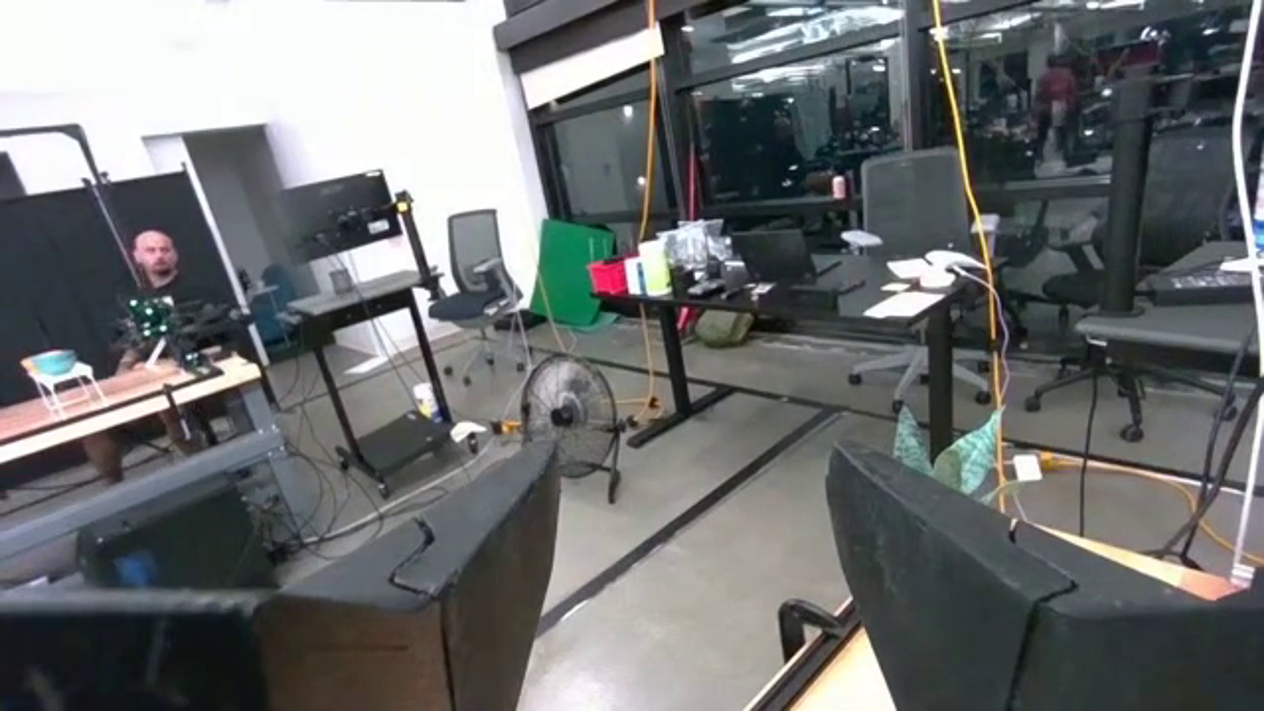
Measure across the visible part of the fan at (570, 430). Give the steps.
True span ≈ 57.5 cm
Edge pixels: (567, 477), (576, 357)
Span in the image = √((576 - 567)² + (477 - 357)²) = 120 px
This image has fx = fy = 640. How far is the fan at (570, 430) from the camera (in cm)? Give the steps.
Distance = focal length · true span / span in the image = 640 · 57.5 / 120 = 306.7 cm
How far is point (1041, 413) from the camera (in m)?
3.07
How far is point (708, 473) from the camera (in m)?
2.94
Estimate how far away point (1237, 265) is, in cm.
123.5
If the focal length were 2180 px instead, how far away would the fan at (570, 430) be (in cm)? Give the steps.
Distance = focal length · true span / span in the image = 2180 · 57.5 / 120 = 1044.6 cm
